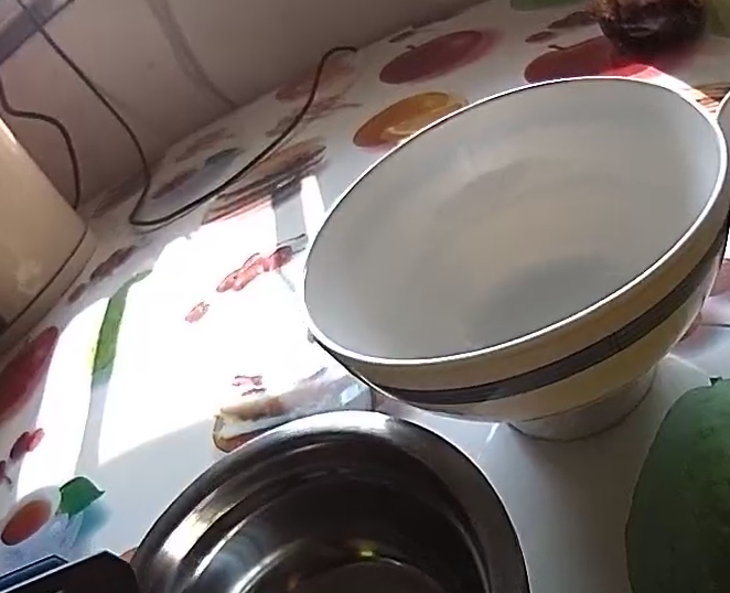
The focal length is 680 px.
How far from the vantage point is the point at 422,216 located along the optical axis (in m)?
0.204

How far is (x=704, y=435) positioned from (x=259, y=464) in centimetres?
12.4

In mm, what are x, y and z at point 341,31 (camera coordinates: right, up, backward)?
(-32, 255, -615)

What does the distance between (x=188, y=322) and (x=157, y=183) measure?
0.962 feet

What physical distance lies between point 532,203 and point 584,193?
0.054 feet

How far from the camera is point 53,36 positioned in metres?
0.625

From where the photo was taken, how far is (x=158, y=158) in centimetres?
68.4

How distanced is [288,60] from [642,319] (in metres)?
0.582

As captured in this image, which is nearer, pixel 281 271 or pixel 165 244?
pixel 281 271

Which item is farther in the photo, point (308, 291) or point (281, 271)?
point (281, 271)

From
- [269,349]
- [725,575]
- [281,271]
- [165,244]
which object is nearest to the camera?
[725,575]

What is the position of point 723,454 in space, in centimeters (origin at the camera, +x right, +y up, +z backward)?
(9.4, -3.9, -15.7)

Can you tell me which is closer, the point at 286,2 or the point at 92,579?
the point at 92,579

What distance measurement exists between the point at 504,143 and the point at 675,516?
119 millimetres

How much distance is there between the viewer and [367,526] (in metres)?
0.176

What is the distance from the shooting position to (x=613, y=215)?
0.181 meters

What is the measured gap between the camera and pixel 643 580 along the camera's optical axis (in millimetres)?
144

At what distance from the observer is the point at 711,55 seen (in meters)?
0.325

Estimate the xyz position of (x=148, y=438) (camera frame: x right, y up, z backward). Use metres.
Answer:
(-0.103, -0.061, -0.304)

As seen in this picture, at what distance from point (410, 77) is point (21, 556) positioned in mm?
396

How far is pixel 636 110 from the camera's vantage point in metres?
0.173

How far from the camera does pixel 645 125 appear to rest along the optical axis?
17.0 centimetres

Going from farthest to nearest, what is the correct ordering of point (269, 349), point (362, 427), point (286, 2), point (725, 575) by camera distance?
point (286, 2) → point (269, 349) → point (362, 427) → point (725, 575)
